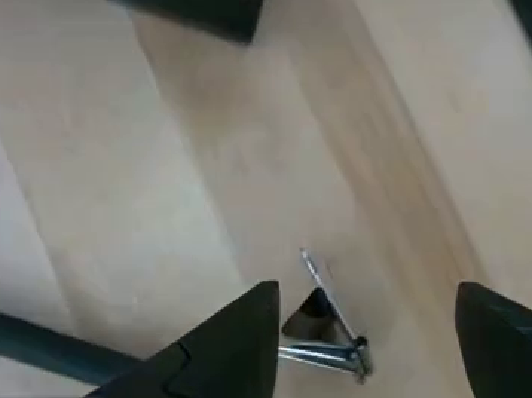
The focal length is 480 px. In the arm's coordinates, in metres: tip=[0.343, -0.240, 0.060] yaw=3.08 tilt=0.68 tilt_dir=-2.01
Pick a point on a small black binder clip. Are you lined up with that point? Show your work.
Small black binder clip: pixel (323, 336)
Going straight down, the gripper lands at: (322, 315)
Offset right in the picture ≈ 0.001 m
Offset up in the picture ≈ -0.006 m
Picture right, in the arm's axes = (cos(yaw), sin(yaw)) = (cos(3.08), sin(3.08)) = (-0.998, 0.062)
Picture up, in the arm's axes = (-sin(yaw), cos(yaw)) = (-0.062, -0.998)
Move = offset right · picture right + offset up · picture up = 0.001 · (-0.998, 0.062) + (-0.006) · (-0.062, -0.998) = (-0.001, 0.006) m
Goal = tip + move = (0.343, -0.240) + (-0.001, 0.006) = (0.342, -0.234) m
Distance to move = √((-0.001)² + 0.006²) = 0.006 m
Lined up (within 0.02 m)? 0.006 < 0.02, so yes
